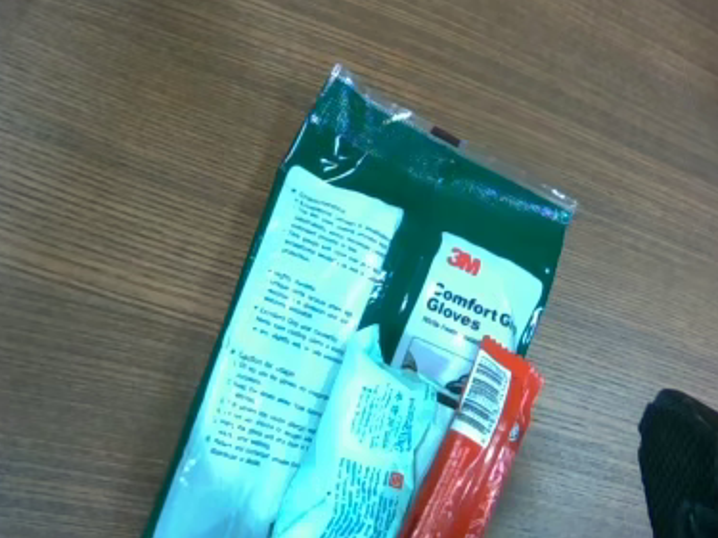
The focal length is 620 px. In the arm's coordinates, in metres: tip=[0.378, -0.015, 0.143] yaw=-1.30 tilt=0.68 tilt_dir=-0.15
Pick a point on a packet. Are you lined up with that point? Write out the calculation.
Packet: pixel (406, 244)
Spot straight below the gripper: (186, 356)
Offset right in the image ≈ 0.088 m
Offset up in the image ≈ 0.046 m
Image right, in the arm's axes = (cos(yaw), sin(yaw)) = (cos(-1.30), sin(-1.30)) = (0.267, -0.964)
Image up, in the arm's axes = (-sin(yaw), cos(yaw)) = (0.964, 0.267)
Move = offset right × image right + offset up × image up = 0.088 × (0.267, -0.964) + 0.046 × (0.964, 0.267) = (0.068, -0.073) m
Goal = tip + move = (0.378, -0.015) + (0.068, -0.073) = (0.446, -0.088) m
Distance to move = √(0.068² + (-0.073)²) = 0.100 m
Lined up (within 0.02 m)? 0.100 ≥ 0.02, so no
